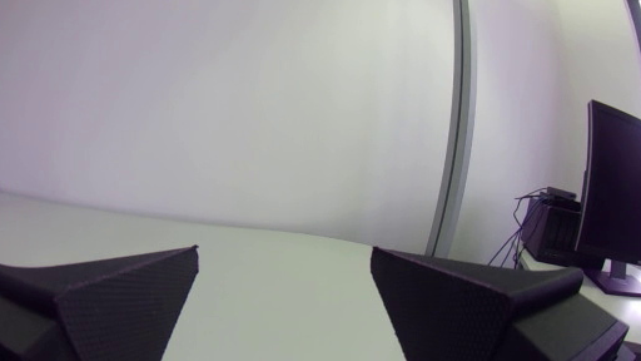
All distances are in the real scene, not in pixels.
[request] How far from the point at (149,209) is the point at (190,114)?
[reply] 295 mm.
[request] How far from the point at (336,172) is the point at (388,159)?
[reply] 180 mm.
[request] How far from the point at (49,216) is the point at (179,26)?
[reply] 636 mm.
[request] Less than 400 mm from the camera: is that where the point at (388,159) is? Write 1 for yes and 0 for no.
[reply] 0
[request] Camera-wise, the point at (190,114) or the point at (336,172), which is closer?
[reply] The point at (190,114).
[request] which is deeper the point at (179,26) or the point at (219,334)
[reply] The point at (179,26).
